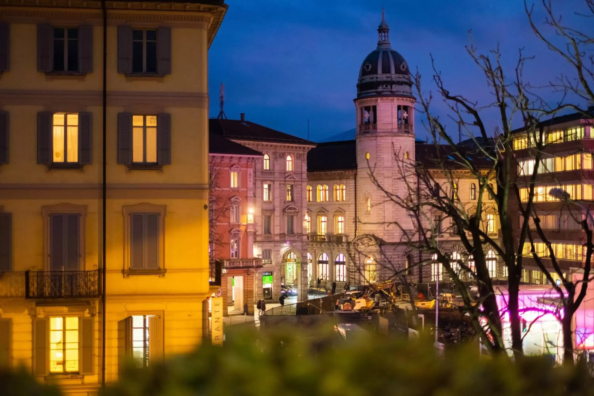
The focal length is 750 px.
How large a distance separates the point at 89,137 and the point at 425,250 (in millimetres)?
10992

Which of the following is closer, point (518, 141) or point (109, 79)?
point (109, 79)

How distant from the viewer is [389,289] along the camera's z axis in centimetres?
5844

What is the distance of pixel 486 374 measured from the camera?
18.8 feet

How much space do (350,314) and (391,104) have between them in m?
34.5

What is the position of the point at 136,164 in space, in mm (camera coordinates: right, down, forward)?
(-3944, -832, 18422)

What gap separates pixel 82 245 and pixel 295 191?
51.8 meters

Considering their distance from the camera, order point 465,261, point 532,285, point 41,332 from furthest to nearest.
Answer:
point 532,285, point 41,332, point 465,261

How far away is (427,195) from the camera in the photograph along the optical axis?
34.8 ft

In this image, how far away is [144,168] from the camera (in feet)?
60.6

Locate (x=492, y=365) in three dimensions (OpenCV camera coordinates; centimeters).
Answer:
(154, 132, 591)

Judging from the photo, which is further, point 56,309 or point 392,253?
point 392,253

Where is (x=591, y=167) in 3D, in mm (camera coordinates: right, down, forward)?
(20163, -2091, 51375)

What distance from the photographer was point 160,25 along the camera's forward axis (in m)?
18.6

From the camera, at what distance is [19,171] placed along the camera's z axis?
60.0ft

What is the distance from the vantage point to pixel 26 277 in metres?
17.9

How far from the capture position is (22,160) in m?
18.2

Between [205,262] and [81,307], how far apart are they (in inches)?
124

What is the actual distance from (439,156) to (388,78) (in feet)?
214

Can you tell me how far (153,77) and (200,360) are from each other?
14100 mm

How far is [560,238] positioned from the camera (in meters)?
55.4

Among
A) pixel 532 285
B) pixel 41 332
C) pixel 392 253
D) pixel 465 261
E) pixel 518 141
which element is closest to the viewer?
pixel 465 261

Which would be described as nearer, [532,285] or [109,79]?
[109,79]
